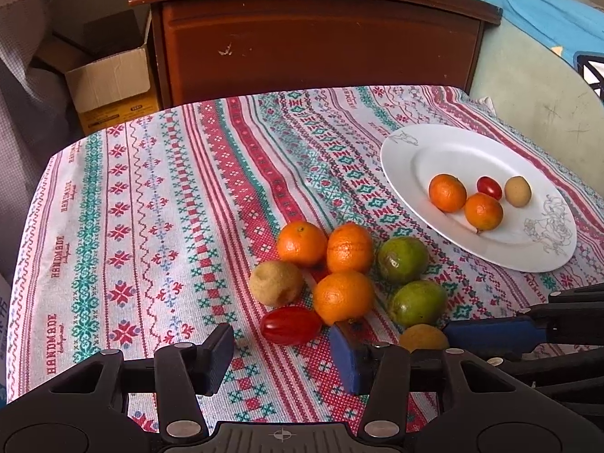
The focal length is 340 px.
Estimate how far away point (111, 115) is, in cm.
43.6
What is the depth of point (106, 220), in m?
0.233
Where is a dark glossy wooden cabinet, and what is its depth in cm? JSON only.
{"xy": [319, 44], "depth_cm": 33.5}
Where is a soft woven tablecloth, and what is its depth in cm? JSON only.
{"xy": [156, 217], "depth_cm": 23.7}
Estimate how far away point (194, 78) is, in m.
0.324
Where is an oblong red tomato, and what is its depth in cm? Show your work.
Position in the image: (291, 324)
Edge pixels: (260, 325), (323, 325)
Span in the image = 323 - 260 = 63 px
Actual span ≈ 3.2 cm
Depth = focal length · actual span / span in the image = 340 · 3.2 / 63 = 17.3 cm
